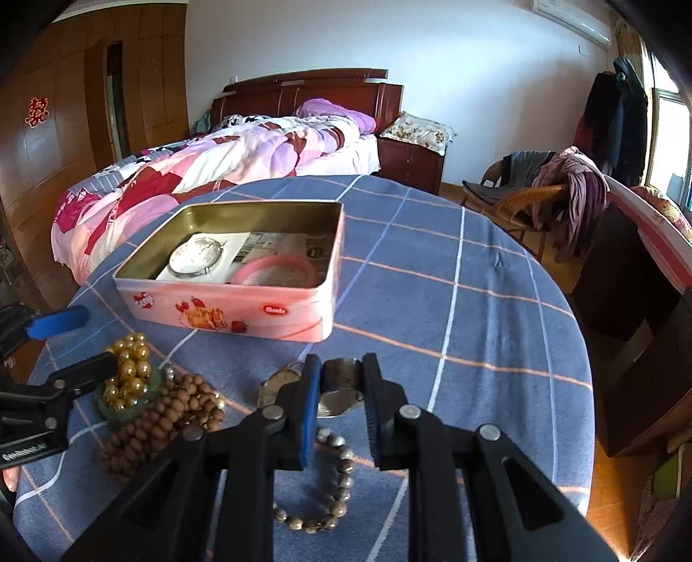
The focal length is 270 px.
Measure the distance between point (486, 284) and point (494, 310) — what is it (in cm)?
3.9

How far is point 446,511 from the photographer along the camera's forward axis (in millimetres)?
37

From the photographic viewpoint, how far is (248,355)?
0.178 m

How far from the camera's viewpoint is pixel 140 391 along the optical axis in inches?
4.80

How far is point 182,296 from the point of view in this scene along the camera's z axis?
0.171 meters

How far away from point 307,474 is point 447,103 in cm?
245.9

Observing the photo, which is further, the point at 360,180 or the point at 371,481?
the point at 360,180

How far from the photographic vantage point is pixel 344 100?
177.8cm

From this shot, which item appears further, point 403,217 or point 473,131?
point 473,131

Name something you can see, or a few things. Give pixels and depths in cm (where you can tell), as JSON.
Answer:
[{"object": "open pink tin", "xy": [241, 309], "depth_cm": 17.2}, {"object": "pink bangle", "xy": [277, 270]}, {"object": "dark bead bracelet", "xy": [328, 484]}, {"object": "silver bangle", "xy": [196, 258]}]

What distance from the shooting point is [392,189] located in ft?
1.316

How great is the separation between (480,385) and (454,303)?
0.273ft

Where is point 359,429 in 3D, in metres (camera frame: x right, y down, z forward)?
(0.012, 0.077, 0.139)

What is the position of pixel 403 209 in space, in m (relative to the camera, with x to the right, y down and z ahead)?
(0.093, -0.123, 0.355)

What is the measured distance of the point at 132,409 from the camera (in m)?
0.116

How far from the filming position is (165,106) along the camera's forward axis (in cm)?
211.8

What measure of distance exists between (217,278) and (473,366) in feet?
0.780

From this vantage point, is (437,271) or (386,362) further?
(437,271)
